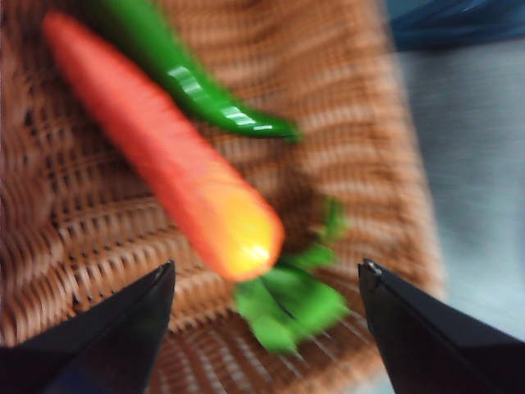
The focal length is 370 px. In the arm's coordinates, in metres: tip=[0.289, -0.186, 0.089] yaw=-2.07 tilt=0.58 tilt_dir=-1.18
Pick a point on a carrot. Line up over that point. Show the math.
Carrot: pixel (176, 172)
Spot straight below the gripper: (241, 264)
Offset right in the image ≈ -0.027 m
Offset up in the image ≈ 0.040 m
Image right, in the arm's axes = (cos(yaw), sin(yaw)) = (cos(-2.07), sin(-2.07)) = (-0.479, -0.878)
Image up, in the arm's axes = (-sin(yaw), cos(yaw)) = (0.878, -0.479)
Move = offset right × image right + offset up × image up = -0.027 × (-0.479, -0.878) + 0.040 × (0.878, -0.479) = (0.048, 0.005) m
Target = tip + move = (0.289, -0.186) + (0.048, 0.005) = (0.337, -0.181) m
Length of the move = √(0.048² + 0.005²) = 0.048 m
Lined up already (within 0.02 m)? 0.048 ≥ 0.02, so no
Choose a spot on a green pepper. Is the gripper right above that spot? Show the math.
Green pepper: pixel (189, 78)
Spot straight below the gripper: (241, 264)
Offset right in the image ≈ -0.020 m
Offset up in the image ≈ 0.086 m
Image right, in the arm's axes = (cos(yaw), sin(yaw)) = (cos(-2.07), sin(-2.07)) = (-0.479, -0.878)
Image up, in the arm's axes = (-sin(yaw), cos(yaw)) = (0.878, -0.479)
Move = offset right × image right + offset up × image up = -0.020 × (-0.479, -0.878) + 0.086 × (0.878, -0.479) = (0.085, -0.024) m
Target = tip + move = (0.289, -0.186) + (0.085, -0.024) = (0.374, -0.210) m
Length of the move = √(0.085² + (-0.024)²) = 0.088 m
Lined up (within 0.02 m)? 0.088 ≥ 0.02, so no
